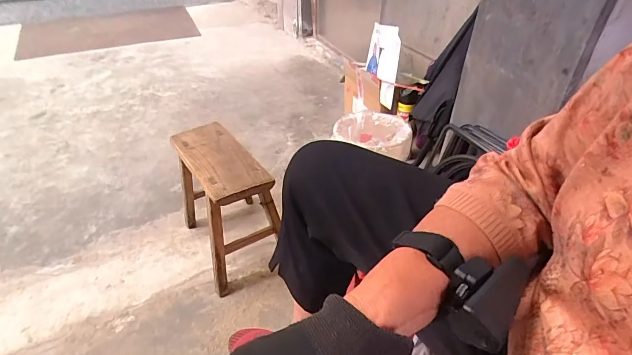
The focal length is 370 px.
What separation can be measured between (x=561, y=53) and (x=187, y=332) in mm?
943

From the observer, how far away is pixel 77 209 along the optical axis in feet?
3.90

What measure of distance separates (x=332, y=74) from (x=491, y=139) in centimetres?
106.4

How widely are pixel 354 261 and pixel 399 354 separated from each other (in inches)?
10.04

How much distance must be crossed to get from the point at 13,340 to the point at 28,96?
140.8 cm

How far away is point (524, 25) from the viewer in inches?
27.58

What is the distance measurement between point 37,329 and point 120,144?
824 millimetres

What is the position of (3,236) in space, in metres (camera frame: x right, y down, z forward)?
(-0.941, 0.177, 1.105)

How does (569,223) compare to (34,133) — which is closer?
(569,223)

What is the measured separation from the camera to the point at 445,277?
27.2cm

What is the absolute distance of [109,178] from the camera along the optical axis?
1.29 m

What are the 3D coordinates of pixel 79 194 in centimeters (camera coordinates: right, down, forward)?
(-80.4, 5.8, 124.6)

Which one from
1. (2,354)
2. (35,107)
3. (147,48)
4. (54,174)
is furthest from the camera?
(147,48)

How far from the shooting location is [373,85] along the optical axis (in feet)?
4.13

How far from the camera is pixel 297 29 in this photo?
2.03 metres

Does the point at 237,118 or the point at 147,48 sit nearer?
the point at 237,118

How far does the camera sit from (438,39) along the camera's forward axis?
1.16 m

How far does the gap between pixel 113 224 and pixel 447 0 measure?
1.21m

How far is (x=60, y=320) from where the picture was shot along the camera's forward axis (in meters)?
0.86

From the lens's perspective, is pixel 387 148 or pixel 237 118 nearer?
pixel 387 148

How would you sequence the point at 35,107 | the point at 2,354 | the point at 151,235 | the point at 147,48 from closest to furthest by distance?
the point at 2,354 → the point at 151,235 → the point at 35,107 → the point at 147,48

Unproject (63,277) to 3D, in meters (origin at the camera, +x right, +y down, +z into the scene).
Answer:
(-0.667, 0.263, 0.969)

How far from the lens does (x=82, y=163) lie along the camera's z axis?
1370 mm
